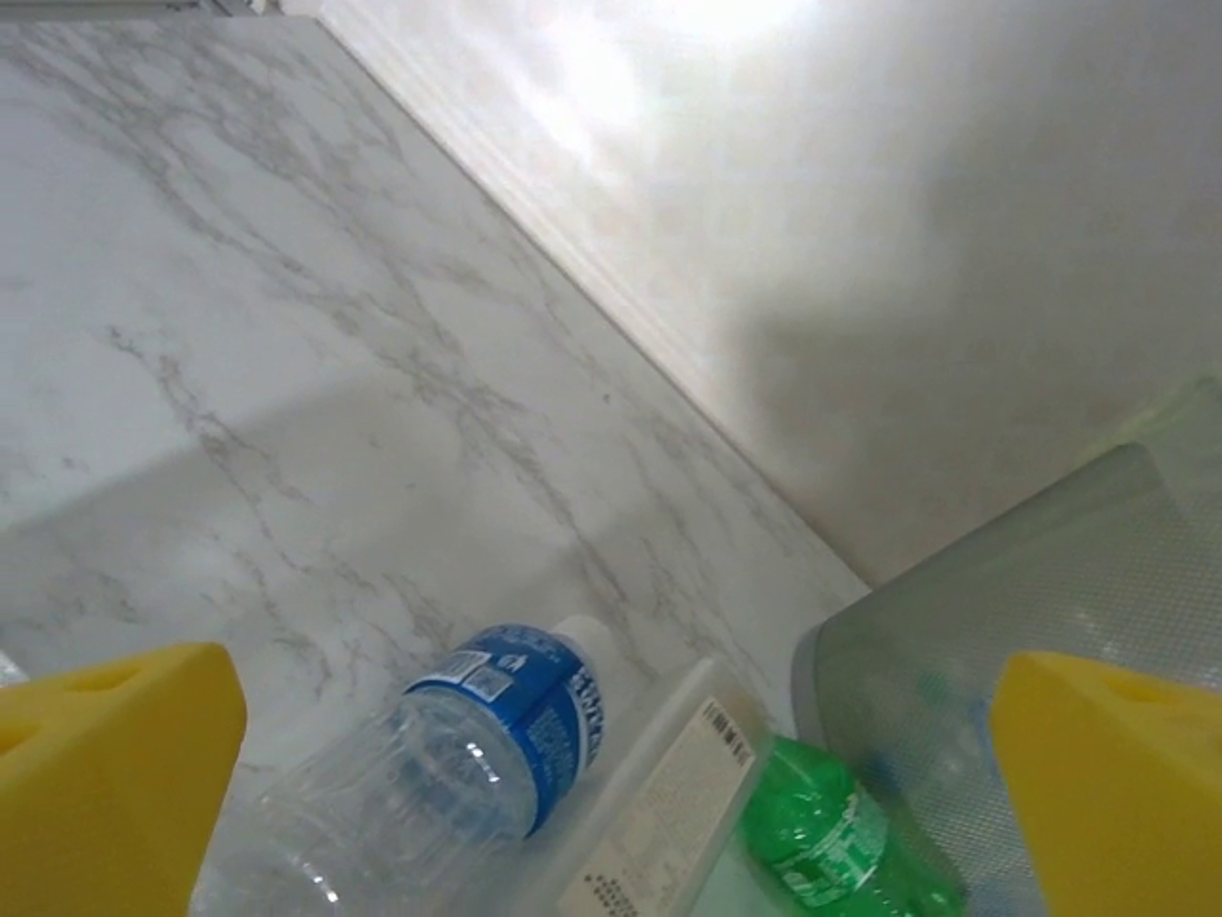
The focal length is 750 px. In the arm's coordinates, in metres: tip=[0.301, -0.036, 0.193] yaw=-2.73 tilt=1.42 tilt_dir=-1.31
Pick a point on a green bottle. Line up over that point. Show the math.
Green bottle: pixel (816, 830)
Spot straight below the gripper: below the picture
Error right in the picture ≈ 0.252 m
Error up in the picture ≈ 0.089 m
Picture right, in the arm's axes = (cos(yaw), sin(yaw)) = (cos(-2.73), sin(-2.73)) = (-0.916, -0.400)
Picture up, in the arm's axes = (-sin(yaw), cos(yaw)) = (0.400, -0.916)
Move = error right × picture right + error up × picture up = 0.252 × (-0.916, -0.400) + 0.089 × (0.400, -0.916) = (-0.195, -0.182) m
New position = tip + move = (0.301, -0.036) + (-0.195, -0.182) = (0.106, -0.218) m
Distance to move = √((-0.195)² + (-0.182)²) = 0.267 m
Lined up before the move (within 0.02 m)? 0.267 ≥ 0.02, so no
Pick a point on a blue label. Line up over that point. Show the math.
Blue label: pixel (516, 669)
Spot straight below the gripper: below the picture
Error right in the picture ≈ 0.068 m
Error up in the picture ≈ 0.087 m
Picture right, in the arm's axes = (cos(yaw), sin(yaw)) = (cos(-2.73), sin(-2.73)) = (-0.916, -0.400)
Picture up, in the arm's axes = (-sin(yaw), cos(yaw)) = (0.400, -0.916)
Move = error right × picture right + error up × picture up = 0.068 × (-0.916, -0.400) + 0.087 × (0.400, -0.916) = (-0.027, -0.107) m
New position = tip + move = (0.301, -0.036) + (-0.027, -0.107) = (0.274, -0.143) m
Distance to move = √((-0.027)² + (-0.107)²) = 0.110 m
Lined up before the move (within 0.02 m)? 0.110 ≥ 0.02, so no
